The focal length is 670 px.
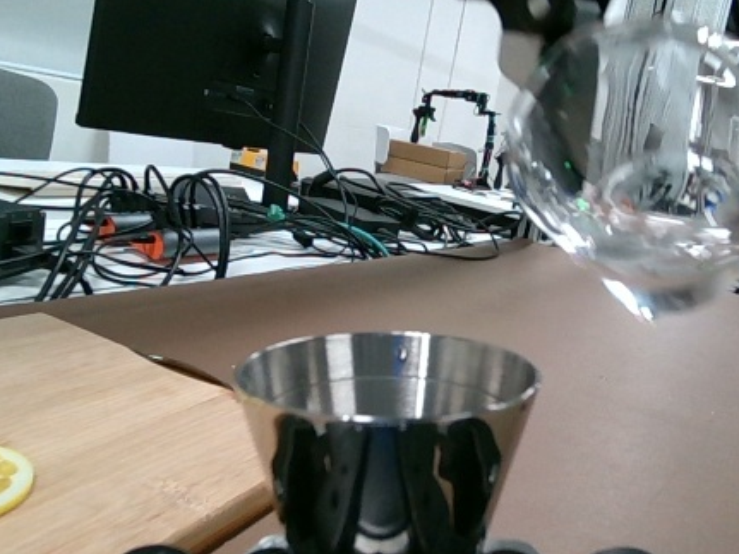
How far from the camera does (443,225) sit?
1.219 metres

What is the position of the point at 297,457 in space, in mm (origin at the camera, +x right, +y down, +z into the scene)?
(-10, 25, 94)

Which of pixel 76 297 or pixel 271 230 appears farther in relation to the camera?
pixel 271 230

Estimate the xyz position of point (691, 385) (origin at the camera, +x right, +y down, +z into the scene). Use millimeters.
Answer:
(300, 101, 589)

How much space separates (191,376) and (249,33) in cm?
73.8

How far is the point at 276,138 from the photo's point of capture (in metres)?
1.043

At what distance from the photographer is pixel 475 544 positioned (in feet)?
0.322

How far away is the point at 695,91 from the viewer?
0.727 feet

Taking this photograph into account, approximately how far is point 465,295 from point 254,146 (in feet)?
1.651

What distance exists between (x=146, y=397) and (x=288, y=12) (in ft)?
2.553

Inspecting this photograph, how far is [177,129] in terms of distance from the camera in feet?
3.140

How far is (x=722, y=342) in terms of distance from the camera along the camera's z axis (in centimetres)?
76.6

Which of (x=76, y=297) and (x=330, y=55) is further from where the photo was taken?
(x=330, y=55)

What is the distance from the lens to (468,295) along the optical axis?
0.789m

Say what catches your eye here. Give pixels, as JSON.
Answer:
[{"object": "small steel cup", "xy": [386, 409]}, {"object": "beaker", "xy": [642, 177]}]

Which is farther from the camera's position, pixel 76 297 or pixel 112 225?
pixel 112 225

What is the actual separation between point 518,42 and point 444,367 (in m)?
0.108

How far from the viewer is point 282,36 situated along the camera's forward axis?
1.079 m
